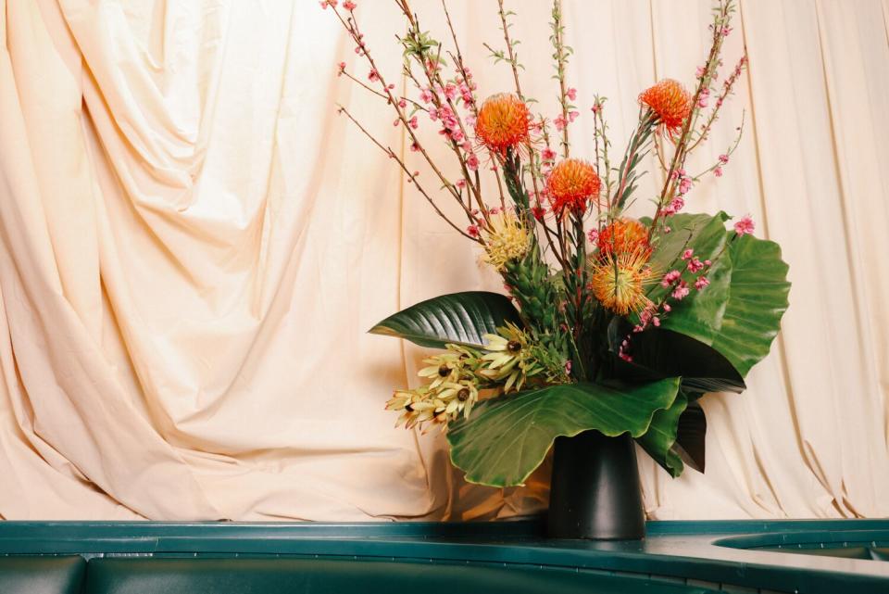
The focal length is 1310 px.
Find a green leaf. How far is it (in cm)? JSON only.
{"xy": [547, 419], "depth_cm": 198.8}
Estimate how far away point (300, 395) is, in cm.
239.1
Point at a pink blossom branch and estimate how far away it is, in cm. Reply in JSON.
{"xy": [406, 172], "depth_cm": 242.2}
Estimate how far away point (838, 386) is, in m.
2.696
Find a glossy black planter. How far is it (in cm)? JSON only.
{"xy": [595, 489], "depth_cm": 218.0}
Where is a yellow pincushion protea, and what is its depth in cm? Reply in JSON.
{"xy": [622, 282], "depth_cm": 211.9}
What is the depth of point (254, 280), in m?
2.383
